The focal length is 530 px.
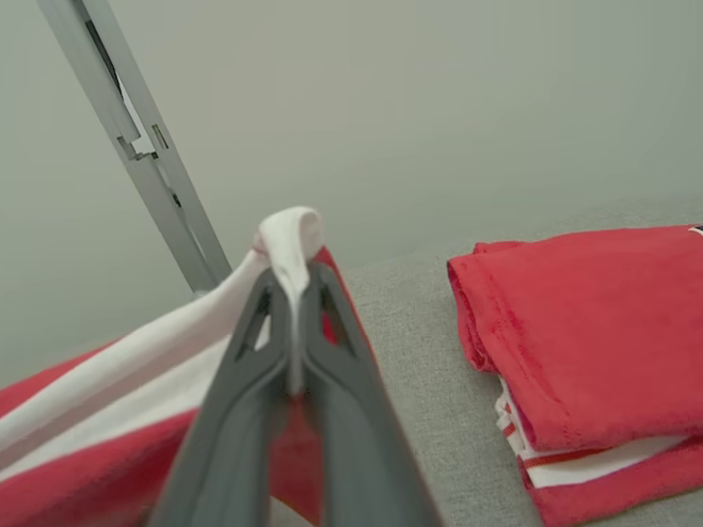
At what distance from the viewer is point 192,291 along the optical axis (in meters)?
0.81

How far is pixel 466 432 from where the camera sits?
28.7 centimetres

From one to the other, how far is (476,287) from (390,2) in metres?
0.43

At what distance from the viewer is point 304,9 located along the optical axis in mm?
613

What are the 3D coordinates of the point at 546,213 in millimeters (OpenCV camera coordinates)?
(264, -68, 758)

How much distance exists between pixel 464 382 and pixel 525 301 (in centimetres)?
5.8

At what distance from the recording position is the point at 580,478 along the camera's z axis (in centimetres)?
23.8

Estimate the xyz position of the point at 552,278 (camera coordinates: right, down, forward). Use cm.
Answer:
(11.6, 0.9, 32.8)

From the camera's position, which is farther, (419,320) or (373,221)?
(373,221)

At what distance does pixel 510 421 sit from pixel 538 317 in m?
0.07

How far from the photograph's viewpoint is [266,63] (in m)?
0.64

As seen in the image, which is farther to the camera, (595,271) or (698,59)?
(698,59)

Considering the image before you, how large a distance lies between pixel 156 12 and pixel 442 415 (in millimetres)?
571

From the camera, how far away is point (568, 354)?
0.28 meters

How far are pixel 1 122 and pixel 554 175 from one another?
757 mm

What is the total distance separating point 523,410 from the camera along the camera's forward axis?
0.25 meters

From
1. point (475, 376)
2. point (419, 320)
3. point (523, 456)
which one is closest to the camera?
point (523, 456)

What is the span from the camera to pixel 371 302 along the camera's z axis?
0.42 metres

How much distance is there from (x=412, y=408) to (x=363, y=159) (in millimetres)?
459

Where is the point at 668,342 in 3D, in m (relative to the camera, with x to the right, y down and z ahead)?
(0.148, 0.037, 0.269)

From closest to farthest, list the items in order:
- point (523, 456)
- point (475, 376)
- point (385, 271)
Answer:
point (523, 456) → point (475, 376) → point (385, 271)

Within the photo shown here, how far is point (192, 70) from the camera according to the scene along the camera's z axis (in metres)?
0.64

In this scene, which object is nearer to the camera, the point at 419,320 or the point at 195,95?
the point at 419,320
